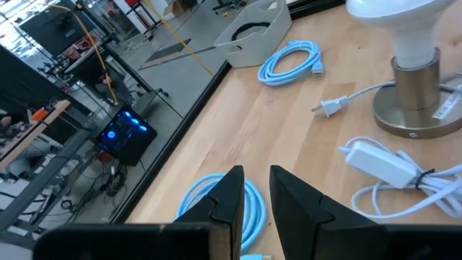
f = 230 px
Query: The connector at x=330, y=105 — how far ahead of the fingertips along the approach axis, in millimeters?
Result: 242mm
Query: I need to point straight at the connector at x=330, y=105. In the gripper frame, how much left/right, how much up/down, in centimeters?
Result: right: 13.4cm, down: 2.5cm
